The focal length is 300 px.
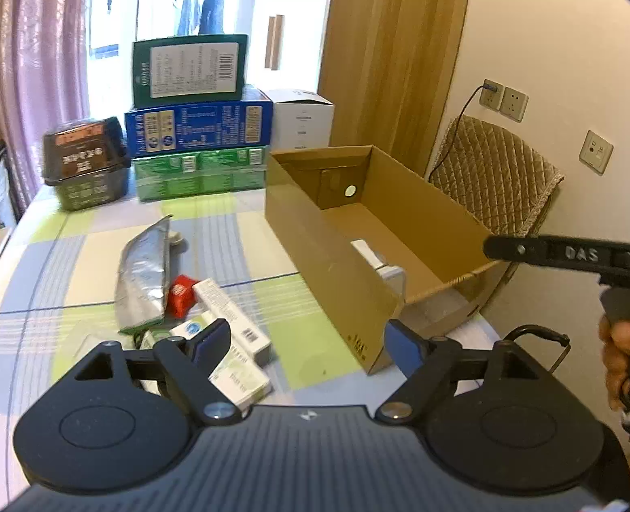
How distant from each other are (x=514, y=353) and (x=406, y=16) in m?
0.934

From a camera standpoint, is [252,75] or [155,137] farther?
[252,75]

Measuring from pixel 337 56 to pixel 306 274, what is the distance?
604 millimetres

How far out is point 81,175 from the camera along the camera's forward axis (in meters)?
0.426

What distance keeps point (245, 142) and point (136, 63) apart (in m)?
0.263

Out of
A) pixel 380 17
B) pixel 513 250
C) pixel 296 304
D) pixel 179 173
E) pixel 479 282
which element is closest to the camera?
pixel 513 250

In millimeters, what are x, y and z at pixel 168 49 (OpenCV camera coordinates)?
(-241, -340, 370)

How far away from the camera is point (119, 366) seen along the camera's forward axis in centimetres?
7.1

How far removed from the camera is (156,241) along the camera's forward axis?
0.379 metres

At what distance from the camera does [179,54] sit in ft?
1.258

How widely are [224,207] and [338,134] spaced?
455 millimetres

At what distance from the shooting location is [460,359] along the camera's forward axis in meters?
0.084

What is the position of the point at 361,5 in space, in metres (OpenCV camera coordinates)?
(0.126, -0.653, 0.581)

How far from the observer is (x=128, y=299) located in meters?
0.321

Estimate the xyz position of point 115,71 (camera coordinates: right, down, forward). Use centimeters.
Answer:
(-105.4, -97.4, 111.7)

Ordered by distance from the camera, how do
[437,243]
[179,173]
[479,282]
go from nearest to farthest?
[479,282], [437,243], [179,173]

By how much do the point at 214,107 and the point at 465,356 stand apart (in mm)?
538

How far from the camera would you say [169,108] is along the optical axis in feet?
1.440

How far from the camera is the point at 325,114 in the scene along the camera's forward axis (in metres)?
0.578

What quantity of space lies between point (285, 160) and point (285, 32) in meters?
0.690

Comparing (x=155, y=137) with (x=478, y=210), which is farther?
(x=478, y=210)

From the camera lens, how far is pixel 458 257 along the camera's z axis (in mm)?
425

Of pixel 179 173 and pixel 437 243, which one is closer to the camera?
pixel 437 243
